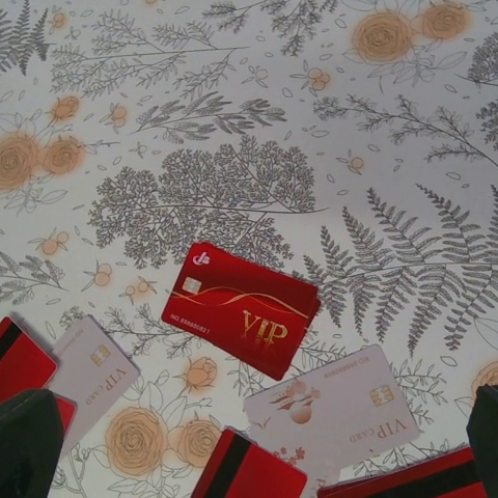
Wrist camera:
To make the pale VIP card @ column 336, row 412's bounding box enclose the tucked red card @ column 244, row 472 as well, do you extend it on the right or left side?
a) right
b) left
Answer:
b)
If the tucked red card @ column 244, row 472 and the pale VIP card @ column 336, row 412 were packed into a tray keeping their left-to-right order from the photo, which end would the tucked red card @ column 244, row 472 go in, right or left?
a) right
b) left
Answer:
b)
